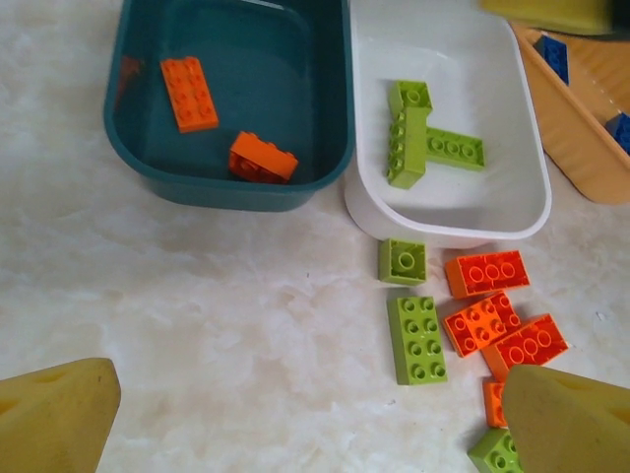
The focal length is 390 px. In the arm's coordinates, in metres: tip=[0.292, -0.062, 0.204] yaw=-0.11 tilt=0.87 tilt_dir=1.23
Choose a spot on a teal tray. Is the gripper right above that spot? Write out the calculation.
Teal tray: at (226, 192)
Spot straight below the gripper: (239, 389)
Offset right in the picture ≈ -0.021 m
Offset up in the picture ≈ 0.118 m
Picture right, in the arm's axes = (cos(yaw), sin(yaw)) = (cos(-0.11), sin(-0.11)) = (0.994, -0.110)
Picture up, in the arm's axes = (-sin(yaw), cos(yaw)) = (0.110, 0.994)
Move = offset right × picture right + offset up × picture up = -0.021 × (0.994, -0.110) + 0.118 × (0.110, 0.994) = (-0.008, 0.120) m
New position = tip + move = (0.292, -0.062) + (-0.008, 0.120) = (0.284, 0.058) m
Distance to move = √((-0.008)² + 0.120²) = 0.120 m
Lined up (within 0.02 m)? 0.120 ≥ 0.02, so no
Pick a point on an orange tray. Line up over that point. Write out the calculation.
Orange tray: at (561, 128)
Spot straight below the gripper: (239, 389)
Offset right in the picture ≈ 0.289 m
Offset up in the picture ≈ 0.238 m
Picture right, in the arm's axes = (cos(yaw), sin(yaw)) = (cos(-0.11), sin(-0.11)) = (0.994, -0.110)
Picture up, in the arm's axes = (-sin(yaw), cos(yaw)) = (0.110, 0.994)
Move = offset right × picture right + offset up × picture up = 0.289 × (0.994, -0.110) + 0.238 × (0.110, 0.994) = (0.313, 0.205) m
New position = tip + move = (0.292, -0.062) + (0.313, 0.205) = (0.605, 0.143) m
Distance to move = √(0.313² + 0.205²) = 0.374 m
Lined up to begin with (within 0.02 m)? 0.374 ≥ 0.02, so no
